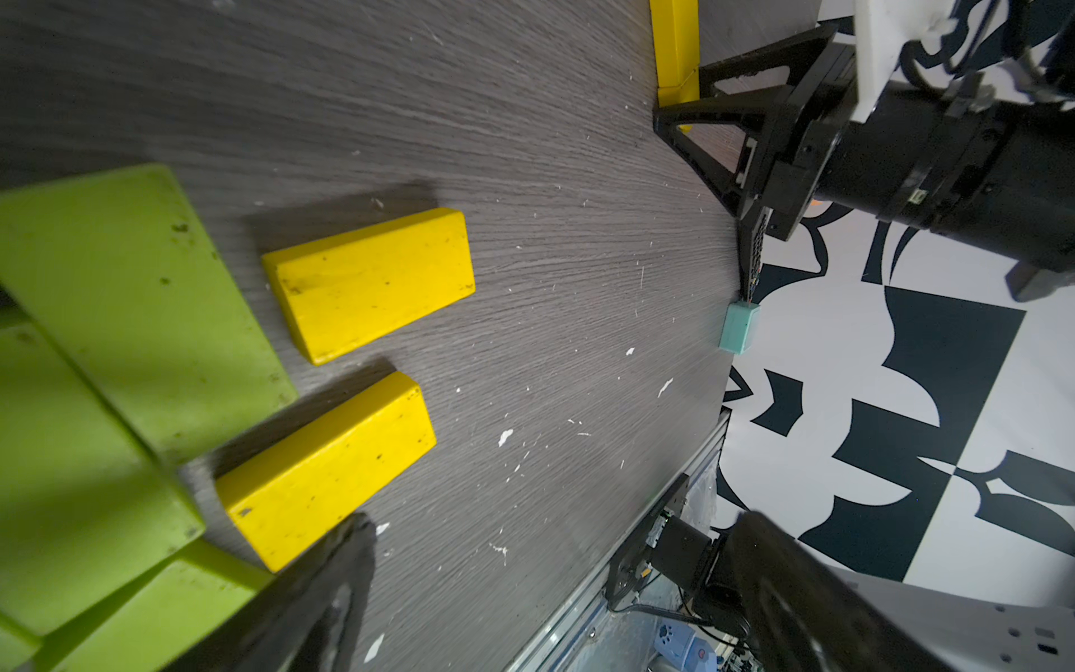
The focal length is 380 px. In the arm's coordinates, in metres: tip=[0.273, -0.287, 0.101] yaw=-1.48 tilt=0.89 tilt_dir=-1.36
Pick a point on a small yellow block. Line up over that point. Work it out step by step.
Small yellow block: pixel (681, 52)
Where the gripper would land: (398, 425)
Error right in the image ≈ 0.196 m
Error up in the image ≈ 0.140 m
Image right, in the arm's axes = (cos(yaw), sin(yaw)) = (cos(-1.48), sin(-1.48)) = (0.091, -0.996)
Image up, in the arm's axes = (-sin(yaw), cos(yaw)) = (0.996, 0.091)
Move = error right × image right + error up × image up = 0.196 × (0.091, -0.996) + 0.140 × (0.996, 0.091) = (0.157, -0.182) m
Goal = tip + move = (0.273, -0.287) + (0.157, -0.182) = (0.430, -0.469) m
Distance to move = √(0.157² + (-0.182)²) = 0.240 m
Lined up already (within 0.02 m)? 0.240 ≥ 0.02, so no
